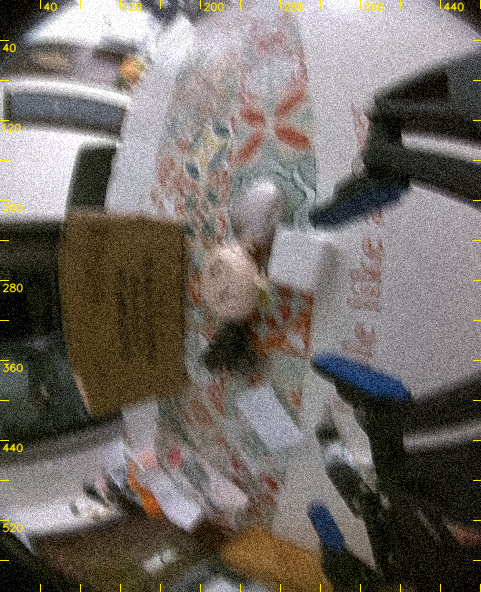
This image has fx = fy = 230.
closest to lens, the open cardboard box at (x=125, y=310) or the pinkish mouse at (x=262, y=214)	The pinkish mouse.
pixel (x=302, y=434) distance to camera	0.190 m.
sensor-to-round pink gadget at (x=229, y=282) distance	0.192 m.
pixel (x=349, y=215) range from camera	0.096 m.
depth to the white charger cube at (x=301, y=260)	0.159 m.
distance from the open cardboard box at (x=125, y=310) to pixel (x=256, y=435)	0.209 m.
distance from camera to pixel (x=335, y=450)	0.160 m.
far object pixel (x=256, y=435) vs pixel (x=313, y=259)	Pixel (x=256, y=435).
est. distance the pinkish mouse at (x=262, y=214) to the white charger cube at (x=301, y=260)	0.054 m.
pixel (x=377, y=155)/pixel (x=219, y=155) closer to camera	Pixel (x=377, y=155).
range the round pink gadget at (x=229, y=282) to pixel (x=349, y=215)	0.119 m.
